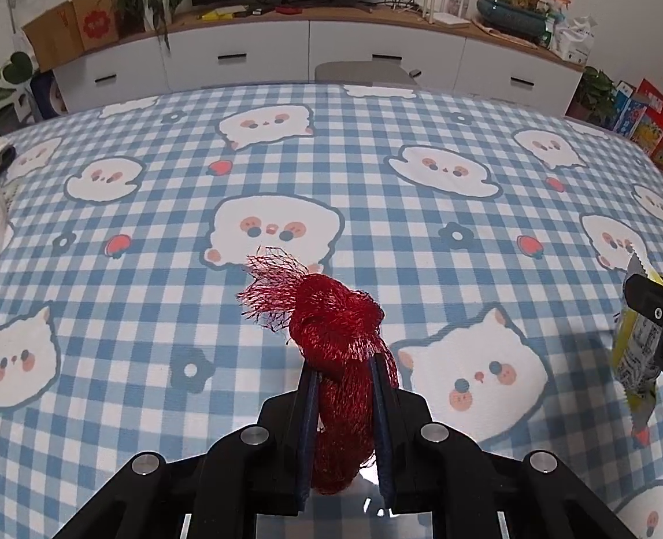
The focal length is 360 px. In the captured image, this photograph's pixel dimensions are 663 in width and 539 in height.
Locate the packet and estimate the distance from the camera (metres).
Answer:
(634, 350), 0.149 metres

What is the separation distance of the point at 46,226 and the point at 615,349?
1.594 feet

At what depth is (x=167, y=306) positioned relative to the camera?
22.3 cm

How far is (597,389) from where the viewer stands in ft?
0.630

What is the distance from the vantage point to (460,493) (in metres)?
0.053

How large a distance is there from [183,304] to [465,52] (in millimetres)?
1337

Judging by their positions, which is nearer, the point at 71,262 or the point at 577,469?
the point at 577,469

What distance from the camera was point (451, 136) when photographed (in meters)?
0.354

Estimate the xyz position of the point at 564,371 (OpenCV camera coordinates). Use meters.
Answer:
(0.162, 0.070, 0.202)

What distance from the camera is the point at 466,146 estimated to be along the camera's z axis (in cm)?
34.5

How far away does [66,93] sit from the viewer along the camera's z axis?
43.69 inches

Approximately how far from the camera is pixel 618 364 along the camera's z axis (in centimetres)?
16.9

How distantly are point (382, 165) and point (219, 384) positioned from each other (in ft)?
0.758

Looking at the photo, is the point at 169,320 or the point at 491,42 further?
the point at 491,42

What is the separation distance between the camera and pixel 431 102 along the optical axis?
39.8 centimetres

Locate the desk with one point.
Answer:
[461,147]

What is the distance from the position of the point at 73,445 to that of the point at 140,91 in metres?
1.467

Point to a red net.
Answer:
[340, 332]

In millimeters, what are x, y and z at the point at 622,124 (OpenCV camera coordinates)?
(1557, -811, 1316)

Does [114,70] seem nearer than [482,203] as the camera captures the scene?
No
